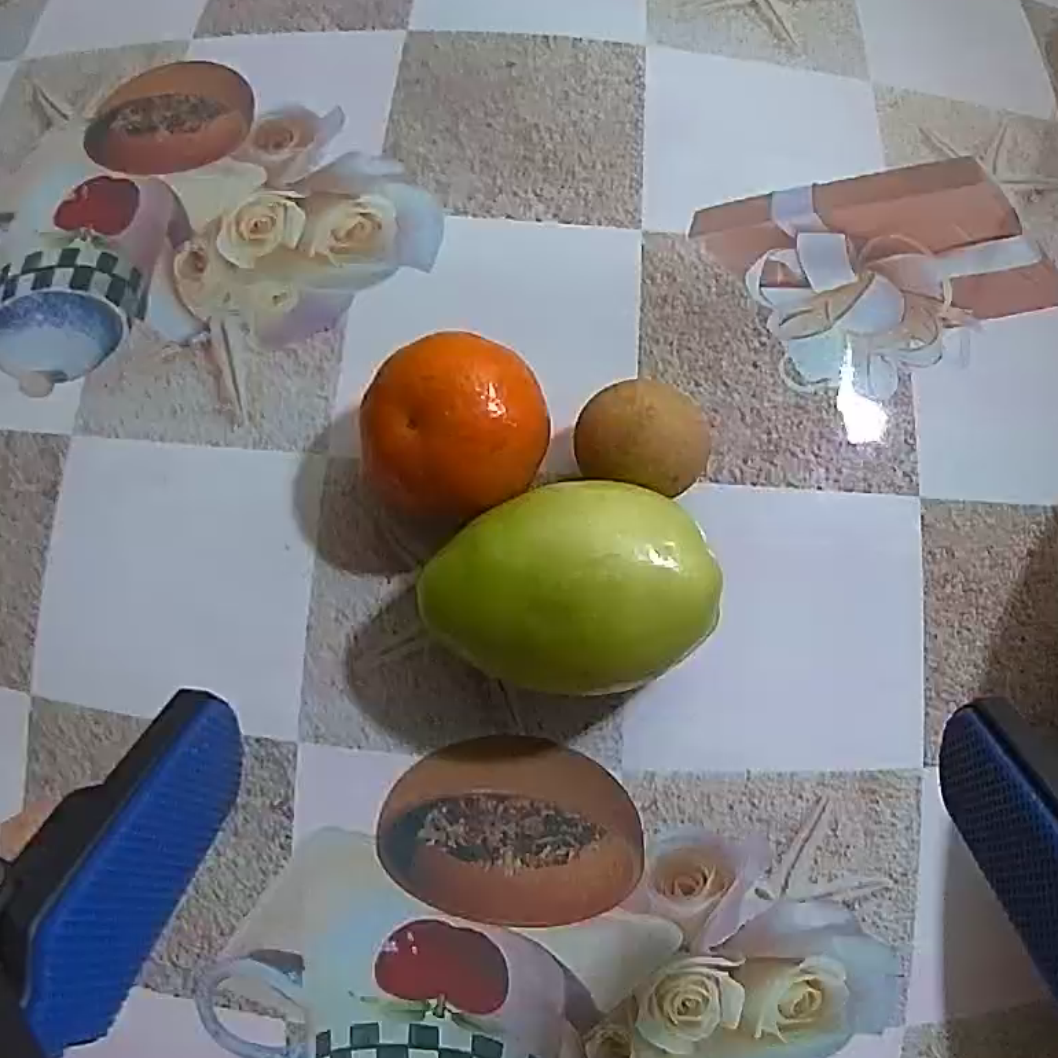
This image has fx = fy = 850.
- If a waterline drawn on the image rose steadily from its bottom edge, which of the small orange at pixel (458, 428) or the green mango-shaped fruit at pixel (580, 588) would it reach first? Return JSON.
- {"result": "the green mango-shaped fruit"}
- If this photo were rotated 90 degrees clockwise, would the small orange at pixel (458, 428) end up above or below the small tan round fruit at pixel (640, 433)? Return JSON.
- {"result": "above"}
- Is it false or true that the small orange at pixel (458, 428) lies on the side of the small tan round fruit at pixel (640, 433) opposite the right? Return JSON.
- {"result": "true"}
